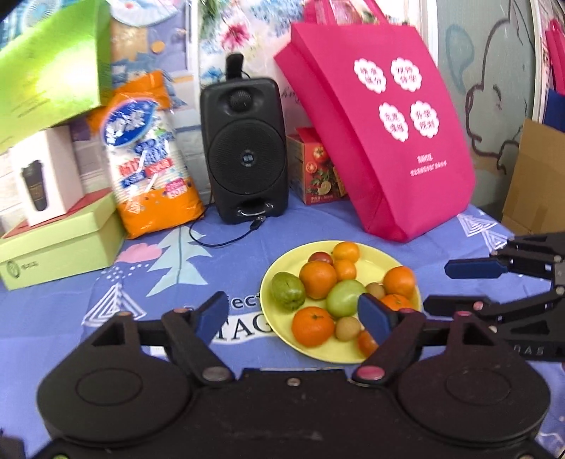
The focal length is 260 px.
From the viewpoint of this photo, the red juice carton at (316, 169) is 44.1 centimeters away.
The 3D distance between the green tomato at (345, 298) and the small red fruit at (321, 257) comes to 7.6 centimeters.
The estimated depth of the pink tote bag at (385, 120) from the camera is 38.0 centimeters.
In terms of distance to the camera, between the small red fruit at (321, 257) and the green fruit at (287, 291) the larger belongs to the small red fruit.
